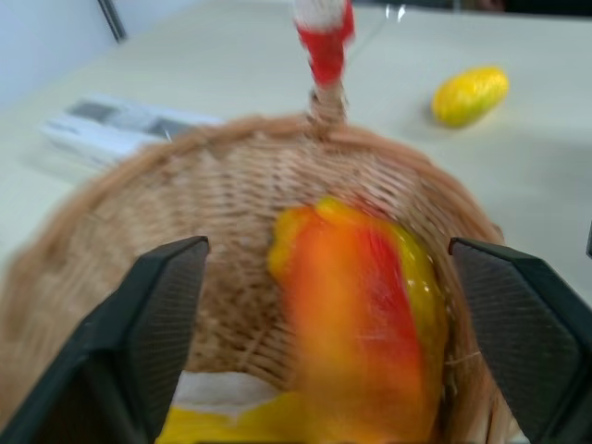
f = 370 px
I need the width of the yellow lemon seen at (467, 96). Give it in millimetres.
44 millimetres

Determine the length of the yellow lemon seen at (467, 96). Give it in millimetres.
75 millimetres

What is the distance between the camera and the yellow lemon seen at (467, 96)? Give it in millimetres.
324 millimetres

